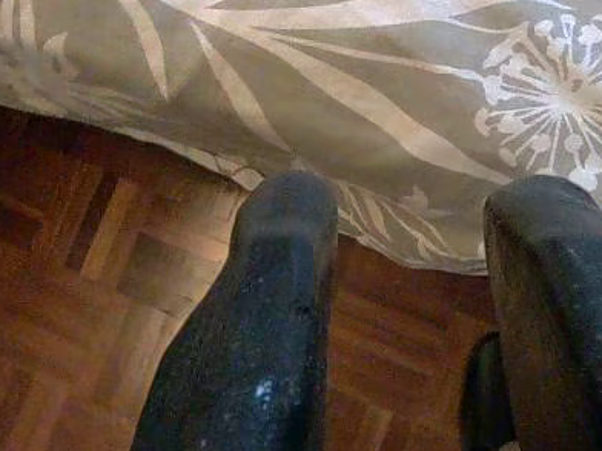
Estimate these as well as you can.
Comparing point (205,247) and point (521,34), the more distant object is point (205,247).
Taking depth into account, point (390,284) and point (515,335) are 61.5 cm apart.
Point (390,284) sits 69.6 cm from the camera.
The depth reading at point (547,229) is 7.6 cm.
